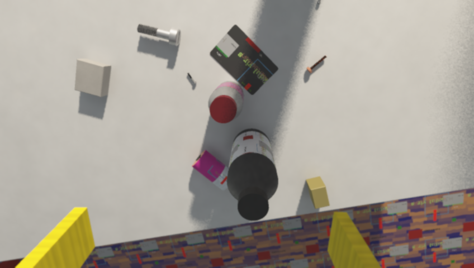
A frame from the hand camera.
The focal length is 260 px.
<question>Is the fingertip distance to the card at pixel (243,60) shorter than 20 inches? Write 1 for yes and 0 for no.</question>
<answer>1</answer>
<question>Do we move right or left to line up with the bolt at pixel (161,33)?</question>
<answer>For alignment with the bolt at pixel (161,33), the direction of travel is left.</answer>
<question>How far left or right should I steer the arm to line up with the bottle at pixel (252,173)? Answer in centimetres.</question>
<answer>For the fingers to line up with the bottle at pixel (252,173), the hand should shift 2.5 centimetres right.</answer>
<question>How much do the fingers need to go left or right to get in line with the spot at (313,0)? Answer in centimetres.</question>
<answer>With respect to the gripper tips, the lateral displacement of the spot at (313,0) is 10.8 centimetres right.</answer>
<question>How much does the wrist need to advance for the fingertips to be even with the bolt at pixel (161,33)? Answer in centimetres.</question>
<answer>Along the gripper's pointing direction, the bolt at pixel (161,33) lies ahead of the fingertips by 28.6 centimetres.</answer>
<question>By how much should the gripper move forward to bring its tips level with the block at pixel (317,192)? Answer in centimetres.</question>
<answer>The approach-axis offset between the TCP and the block at pixel (317,192) is 25.4 centimetres.</answer>
